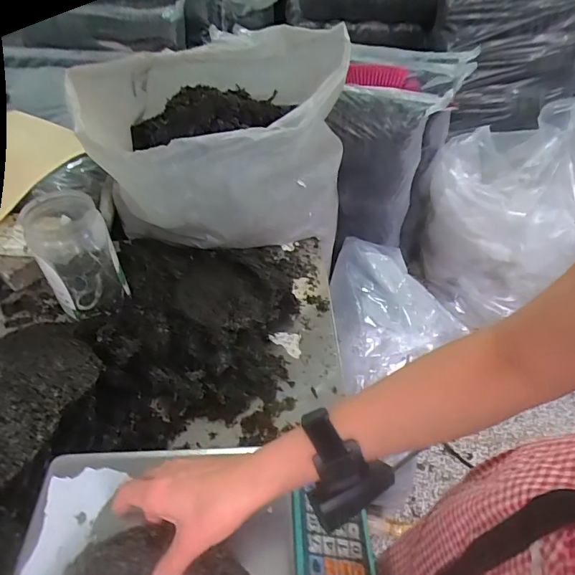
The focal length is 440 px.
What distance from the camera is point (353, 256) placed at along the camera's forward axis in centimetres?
114.8

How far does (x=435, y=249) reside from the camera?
1.653m

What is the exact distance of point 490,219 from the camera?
141.9 cm

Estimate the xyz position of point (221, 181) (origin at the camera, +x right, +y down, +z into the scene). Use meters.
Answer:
(-0.116, -0.186, 0.769)

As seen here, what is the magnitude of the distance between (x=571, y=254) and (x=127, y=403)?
55.06 inches

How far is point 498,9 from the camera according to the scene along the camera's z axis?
2.137 m

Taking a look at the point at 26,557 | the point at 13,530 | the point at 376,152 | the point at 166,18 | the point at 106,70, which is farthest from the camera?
the point at 166,18

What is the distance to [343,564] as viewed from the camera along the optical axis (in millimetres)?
414

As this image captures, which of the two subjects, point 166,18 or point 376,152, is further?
point 166,18

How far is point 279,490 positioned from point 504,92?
242.5 cm

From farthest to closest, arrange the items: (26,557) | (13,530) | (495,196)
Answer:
(495,196), (13,530), (26,557)

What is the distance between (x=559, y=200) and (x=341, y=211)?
2.140ft

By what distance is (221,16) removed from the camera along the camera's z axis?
2352 mm

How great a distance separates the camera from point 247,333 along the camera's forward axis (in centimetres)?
75.7

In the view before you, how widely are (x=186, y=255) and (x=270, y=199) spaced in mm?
213

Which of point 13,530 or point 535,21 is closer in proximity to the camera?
point 13,530

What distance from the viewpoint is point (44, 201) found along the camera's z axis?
2.353ft

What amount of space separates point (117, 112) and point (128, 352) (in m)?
0.687

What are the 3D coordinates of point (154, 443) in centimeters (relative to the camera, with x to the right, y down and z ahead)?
(-19.3, 22.6, 63.8)

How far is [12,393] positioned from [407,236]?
1.374m

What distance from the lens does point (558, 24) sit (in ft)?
6.750

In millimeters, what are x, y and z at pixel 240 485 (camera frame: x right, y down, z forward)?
(-34, 143, 319)

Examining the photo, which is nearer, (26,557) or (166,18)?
(26,557)
